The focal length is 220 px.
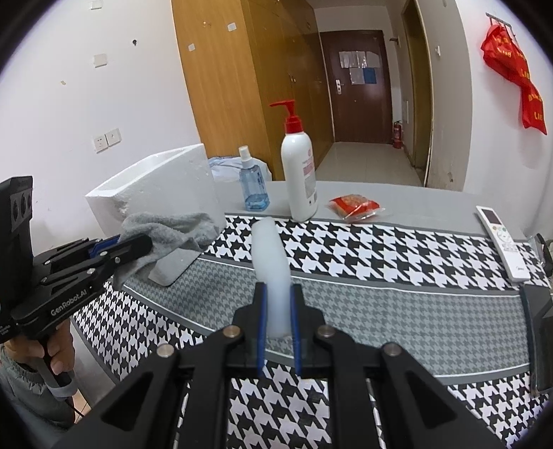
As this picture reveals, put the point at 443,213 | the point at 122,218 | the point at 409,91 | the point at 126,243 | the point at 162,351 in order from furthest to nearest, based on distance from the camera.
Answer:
1. the point at 409,91
2. the point at 443,213
3. the point at 122,218
4. the point at 126,243
5. the point at 162,351

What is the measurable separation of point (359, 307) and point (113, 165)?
1328 millimetres

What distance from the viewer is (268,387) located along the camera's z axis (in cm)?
16.0

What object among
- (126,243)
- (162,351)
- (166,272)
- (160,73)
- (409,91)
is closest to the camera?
(162,351)

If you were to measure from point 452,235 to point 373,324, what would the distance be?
0.710 feet

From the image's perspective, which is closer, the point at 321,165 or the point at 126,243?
the point at 126,243

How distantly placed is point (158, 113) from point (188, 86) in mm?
363

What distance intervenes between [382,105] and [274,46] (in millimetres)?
2388

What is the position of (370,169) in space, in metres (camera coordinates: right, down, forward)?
(1.114, -0.661, 2.369)

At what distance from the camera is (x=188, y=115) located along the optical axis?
1.420 m

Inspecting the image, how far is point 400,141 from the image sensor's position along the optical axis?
2886 millimetres

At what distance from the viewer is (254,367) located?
0.212 feet

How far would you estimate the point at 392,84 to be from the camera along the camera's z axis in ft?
8.421

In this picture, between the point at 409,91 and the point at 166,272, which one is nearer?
the point at 166,272

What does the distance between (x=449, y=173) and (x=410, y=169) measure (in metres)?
1.250

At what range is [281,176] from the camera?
5.388 feet

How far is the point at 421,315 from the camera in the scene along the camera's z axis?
18.3cm

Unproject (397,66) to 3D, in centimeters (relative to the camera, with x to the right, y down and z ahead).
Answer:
(187.4, -250.7, 234.4)

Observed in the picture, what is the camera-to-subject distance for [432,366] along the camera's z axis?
0.134 metres

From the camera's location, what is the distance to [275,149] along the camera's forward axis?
150.9cm

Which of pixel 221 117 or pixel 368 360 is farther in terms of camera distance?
pixel 221 117

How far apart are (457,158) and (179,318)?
5.082ft

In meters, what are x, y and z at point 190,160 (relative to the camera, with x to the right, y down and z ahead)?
(-0.129, -0.098, 0.302)
